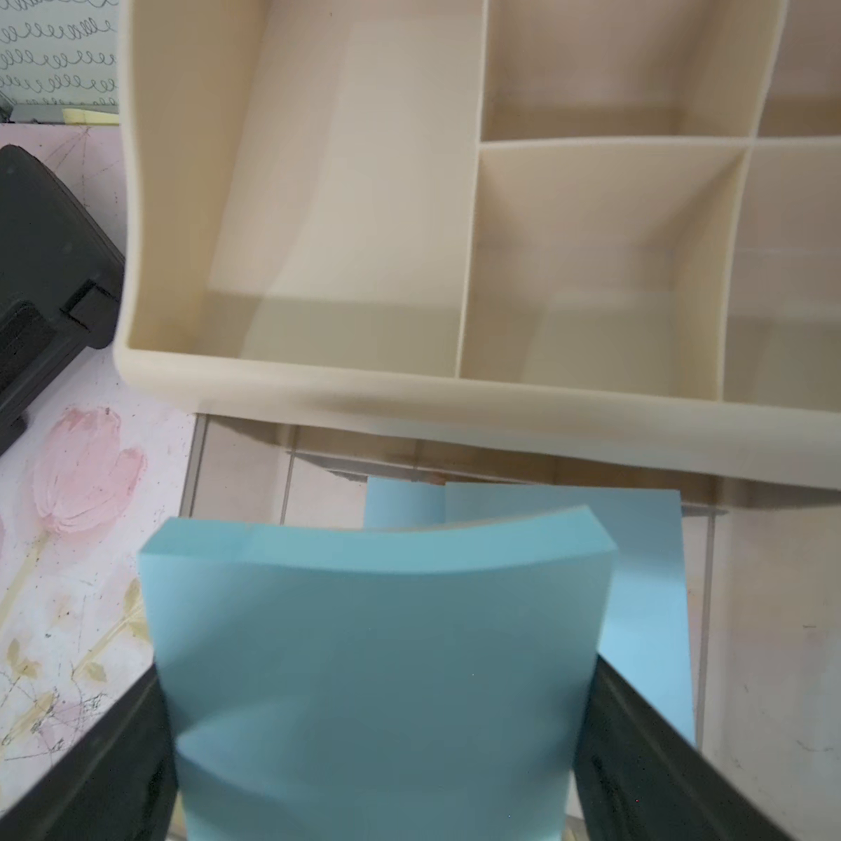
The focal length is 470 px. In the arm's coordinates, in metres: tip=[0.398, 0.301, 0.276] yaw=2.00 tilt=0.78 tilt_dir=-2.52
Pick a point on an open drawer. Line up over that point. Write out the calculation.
Open drawer: at (781, 619)
Going straight down, the gripper lands at: (373, 682)
Offset right in the picture ≈ 0.212 m
Offset up in the picture ≈ -0.005 m (measured in the arm's xy plane; from this camera angle, the point appears above the landing spot)
Picture right, in the arm's axes = (cos(yaw), sin(yaw)) = (cos(2.00), sin(2.00)) = (-0.416, 0.909)
Picture up, in the arm's axes = (-sin(yaw), cos(yaw)) = (-0.909, -0.416)
Move = offset right × picture right + offset up × picture up = 0.212 × (-0.416, 0.909) + (-0.005) × (-0.909, -0.416) = (-0.084, 0.195) m
New position = tip + move = (0.398, 0.301) + (-0.084, 0.195) = (0.314, 0.496) m
Distance to move = √((-0.084)² + 0.195²) = 0.212 m
Lined up before the move (within 0.02 m)? 0.212 ≥ 0.02, so no
